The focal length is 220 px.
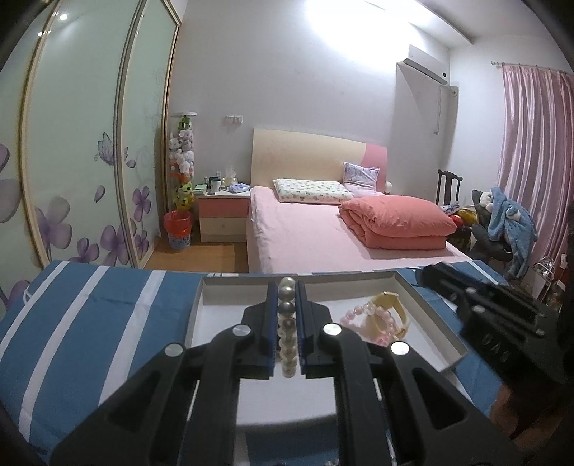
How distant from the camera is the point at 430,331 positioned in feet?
0.83

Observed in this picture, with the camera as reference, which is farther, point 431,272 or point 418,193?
point 418,193

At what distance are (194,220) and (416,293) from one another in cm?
200.5

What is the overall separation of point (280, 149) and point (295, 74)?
821mm

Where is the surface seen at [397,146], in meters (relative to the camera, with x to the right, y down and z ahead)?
(1.334, -1.054, 2.250)

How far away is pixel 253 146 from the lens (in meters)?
1.95

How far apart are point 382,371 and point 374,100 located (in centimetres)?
264.3

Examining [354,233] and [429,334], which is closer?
[429,334]

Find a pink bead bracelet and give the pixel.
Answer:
(351, 315)

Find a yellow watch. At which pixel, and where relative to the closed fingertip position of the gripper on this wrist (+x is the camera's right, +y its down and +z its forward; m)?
(391, 304), offset (0.156, 0.070, 0.157)

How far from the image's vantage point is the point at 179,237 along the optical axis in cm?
174.9

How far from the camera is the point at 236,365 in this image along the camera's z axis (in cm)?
6.3

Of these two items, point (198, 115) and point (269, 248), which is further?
point (198, 115)

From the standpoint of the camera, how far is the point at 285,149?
2.01m

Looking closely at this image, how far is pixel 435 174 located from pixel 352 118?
1518 mm

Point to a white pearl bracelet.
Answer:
(287,337)

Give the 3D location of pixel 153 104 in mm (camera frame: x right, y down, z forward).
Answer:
(-1125, -1090, 1368)

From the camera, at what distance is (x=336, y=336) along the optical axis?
73mm

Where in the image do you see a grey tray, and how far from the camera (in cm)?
(341, 276), 33.7 cm

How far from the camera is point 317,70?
1.78 m

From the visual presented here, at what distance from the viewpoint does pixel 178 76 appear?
5.064ft
